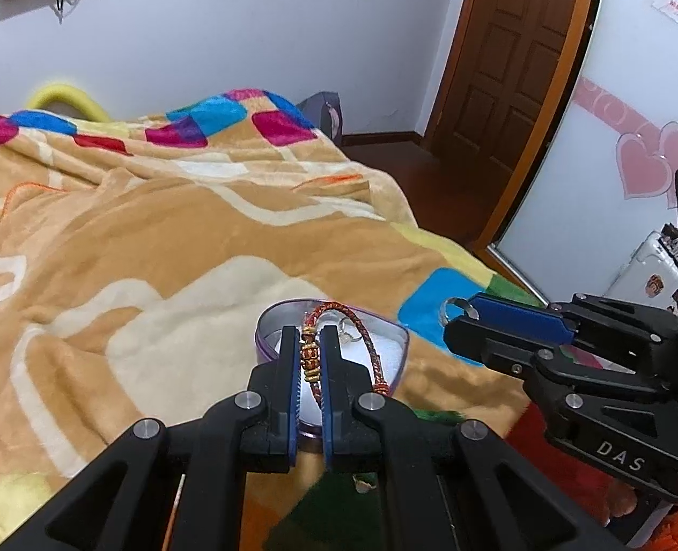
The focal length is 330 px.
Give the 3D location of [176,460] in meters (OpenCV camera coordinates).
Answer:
(-0.038, 0.046, 0.064)

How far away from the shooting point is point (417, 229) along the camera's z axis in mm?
382

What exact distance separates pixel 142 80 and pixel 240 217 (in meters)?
1.139

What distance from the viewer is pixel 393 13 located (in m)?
1.317

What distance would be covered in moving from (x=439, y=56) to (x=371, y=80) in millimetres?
558

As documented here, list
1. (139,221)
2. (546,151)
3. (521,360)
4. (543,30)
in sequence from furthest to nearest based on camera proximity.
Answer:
(543,30) → (546,151) → (139,221) → (521,360)

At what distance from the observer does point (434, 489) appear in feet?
0.176

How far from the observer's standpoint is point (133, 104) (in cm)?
97.8

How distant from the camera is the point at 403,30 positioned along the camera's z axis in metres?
1.430

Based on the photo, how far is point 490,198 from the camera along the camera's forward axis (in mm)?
1789

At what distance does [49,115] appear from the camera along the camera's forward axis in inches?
15.43

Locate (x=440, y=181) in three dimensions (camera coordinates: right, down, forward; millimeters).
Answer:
(598, -538, 1813)

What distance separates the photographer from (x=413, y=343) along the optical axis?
25.4cm

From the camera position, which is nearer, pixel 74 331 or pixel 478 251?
pixel 74 331

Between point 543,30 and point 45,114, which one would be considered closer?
point 45,114

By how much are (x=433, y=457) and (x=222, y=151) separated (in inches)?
24.12

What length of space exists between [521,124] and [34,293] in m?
1.965
